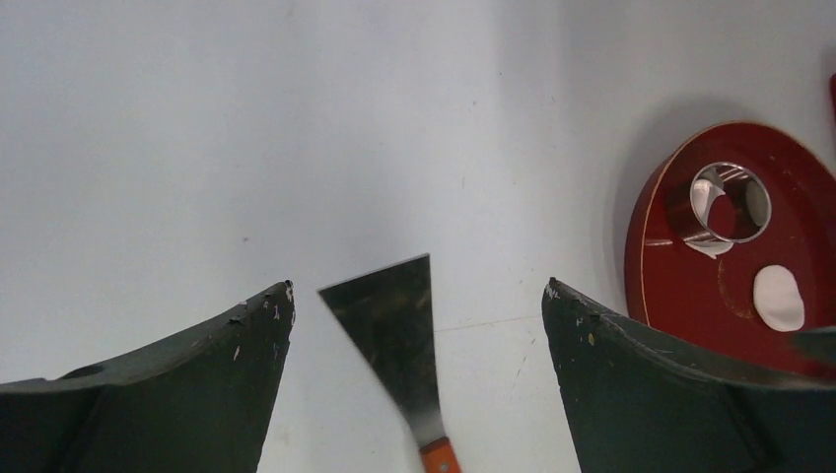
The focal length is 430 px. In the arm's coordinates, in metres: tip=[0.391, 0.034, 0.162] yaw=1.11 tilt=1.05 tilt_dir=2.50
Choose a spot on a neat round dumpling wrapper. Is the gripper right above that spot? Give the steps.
Neat round dumpling wrapper: at (779, 304)
Spot straight below the gripper: (353, 296)
Error right in the image: about 0.411 m
Error up in the image: about -0.008 m
Image right, in the arm's axes = (cos(yaw), sin(yaw)) = (cos(1.11), sin(1.11)) = (0.445, 0.896)
Image up, in the arm's axes = (-sin(yaw), cos(yaw)) = (-0.896, 0.445)
Move = error right * image right + error up * image up = 0.411 * (0.445, 0.896) + (-0.008) * (-0.896, 0.445) = (0.190, 0.365) m
Target = tip + move = (0.391, 0.034) + (0.190, 0.365) = (0.581, 0.399) m
Length of the move = sqrt(0.190^2 + 0.365^2) = 0.411 m
Lined up (within 0.02 m)? 0.411 >= 0.02, so no
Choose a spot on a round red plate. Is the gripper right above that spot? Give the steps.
Round red plate: at (689, 290)
Spot straight below the gripper: (353, 296)
Error right in the image: about 0.302 m
Error up in the image: about 0.006 m
Image right, in the arm's axes = (cos(yaw), sin(yaw)) = (cos(1.11), sin(1.11)) = (0.445, 0.896)
Image up, in the arm's axes = (-sin(yaw), cos(yaw)) = (-0.896, 0.445)
Move = error right * image right + error up * image up = 0.302 * (0.445, 0.896) + 0.006 * (-0.896, 0.445) = (0.129, 0.273) m
Target = tip + move = (0.391, 0.034) + (0.129, 0.273) = (0.520, 0.307) m
Length of the move = sqrt(0.129^2 + 0.273^2) = 0.302 m
Lined up (within 0.02 m)? 0.302 >= 0.02, so no
